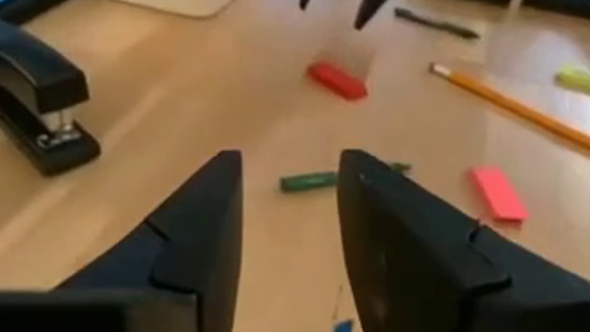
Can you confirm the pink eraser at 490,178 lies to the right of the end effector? yes
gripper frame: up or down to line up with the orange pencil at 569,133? Shift down.
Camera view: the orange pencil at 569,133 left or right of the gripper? Right, as far as I can tell.
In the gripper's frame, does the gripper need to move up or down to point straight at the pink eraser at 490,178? Go down.
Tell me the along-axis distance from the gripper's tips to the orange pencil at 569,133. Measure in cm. 29 centimeters or so.
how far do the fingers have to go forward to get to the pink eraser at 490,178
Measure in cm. 22 centimeters or so.
